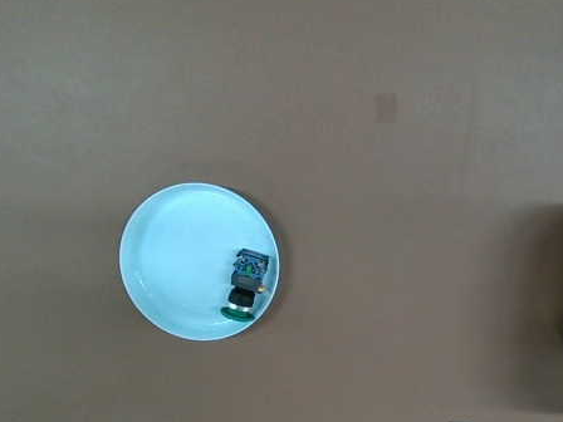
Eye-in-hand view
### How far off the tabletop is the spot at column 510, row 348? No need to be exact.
It's 0.00 m up.

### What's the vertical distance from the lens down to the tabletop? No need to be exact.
It's 0.56 m up.

